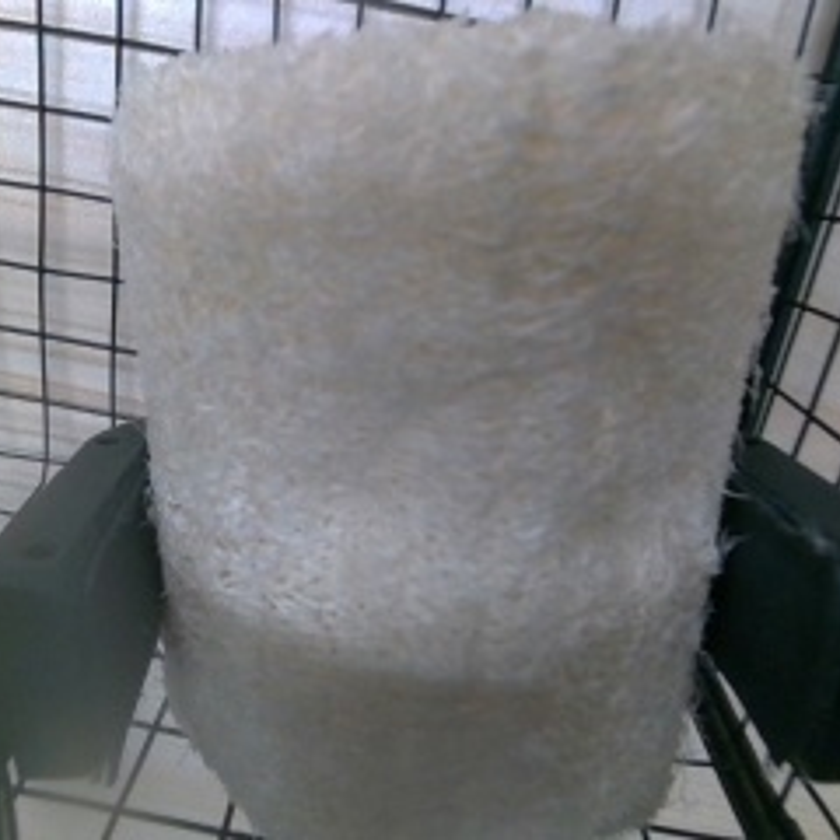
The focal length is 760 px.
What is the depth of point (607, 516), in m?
0.063
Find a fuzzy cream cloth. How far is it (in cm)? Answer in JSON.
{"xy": [449, 435], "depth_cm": 5.7}
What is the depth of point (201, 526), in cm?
6.9
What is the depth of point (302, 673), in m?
0.069
